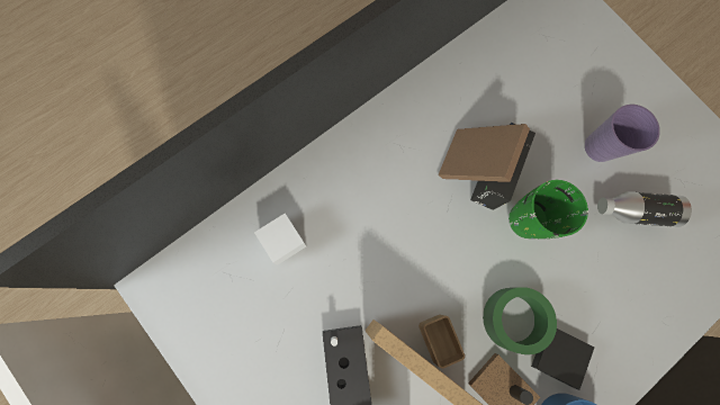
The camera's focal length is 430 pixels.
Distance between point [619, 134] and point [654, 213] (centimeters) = 15.6
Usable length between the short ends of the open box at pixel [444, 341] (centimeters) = 6.7
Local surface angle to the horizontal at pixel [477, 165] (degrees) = 53
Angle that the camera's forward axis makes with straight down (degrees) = 12
